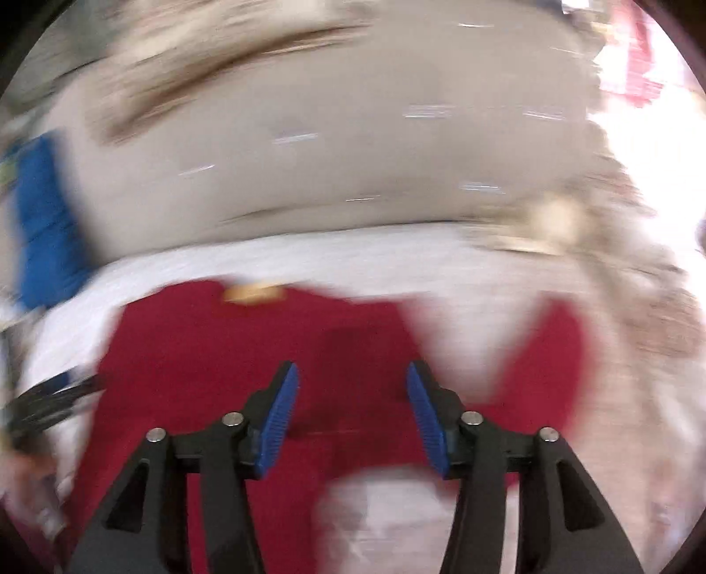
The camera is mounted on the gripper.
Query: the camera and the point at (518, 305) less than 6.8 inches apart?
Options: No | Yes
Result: No
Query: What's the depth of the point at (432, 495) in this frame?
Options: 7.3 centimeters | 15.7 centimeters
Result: 15.7 centimeters
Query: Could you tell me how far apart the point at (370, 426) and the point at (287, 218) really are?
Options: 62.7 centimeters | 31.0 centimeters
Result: 31.0 centimeters
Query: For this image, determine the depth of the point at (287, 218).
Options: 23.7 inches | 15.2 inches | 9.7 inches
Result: 15.2 inches
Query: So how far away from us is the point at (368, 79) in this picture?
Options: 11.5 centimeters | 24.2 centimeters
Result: 24.2 centimeters
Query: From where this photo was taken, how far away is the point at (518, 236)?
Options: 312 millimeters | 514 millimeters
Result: 312 millimeters
